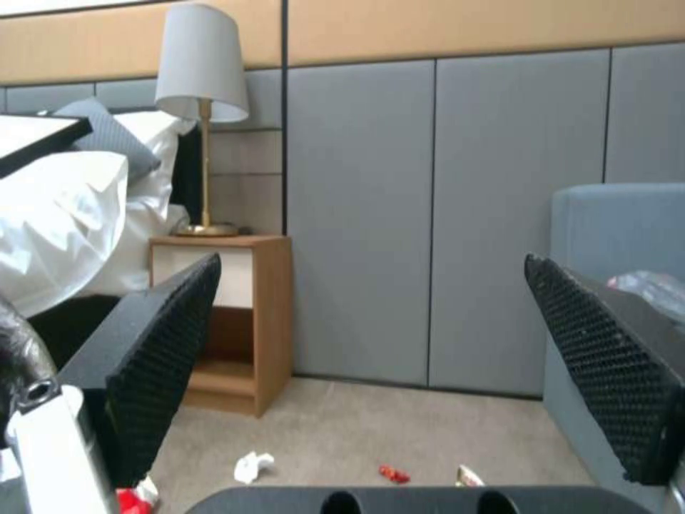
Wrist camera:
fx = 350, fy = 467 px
**If you measured from the camera, how much farther would point (302, 230) be than point (212, 430) (cm)? Number only.**
35.0

**is point (352, 260) behind point (589, 457) depth-wise**
yes

**In this picture, how far from the camera is point (259, 298) (cm)? Number only.**
112.5

**point (276, 91) or point (66, 174) nearer to camera**
point (66, 174)

**In the actual world, point (212, 430) is how far from point (302, 230) (cm)? Number only.**
63.0

